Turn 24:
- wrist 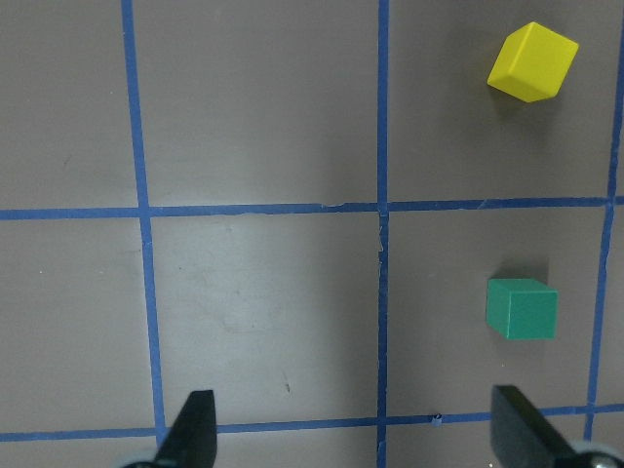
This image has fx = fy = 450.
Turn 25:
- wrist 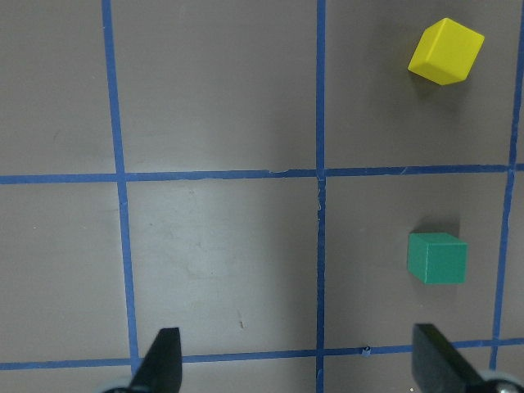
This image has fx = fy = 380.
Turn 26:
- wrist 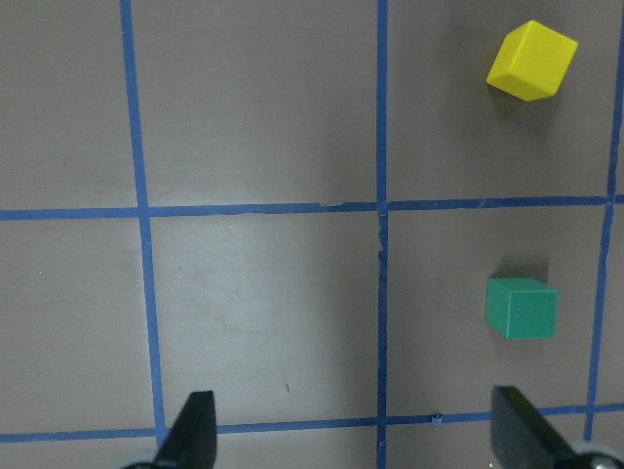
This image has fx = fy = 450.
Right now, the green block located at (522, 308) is 335 mm from the gripper tips.
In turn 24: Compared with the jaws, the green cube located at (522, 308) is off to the right.
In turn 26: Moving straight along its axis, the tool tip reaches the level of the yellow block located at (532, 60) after 259 mm.
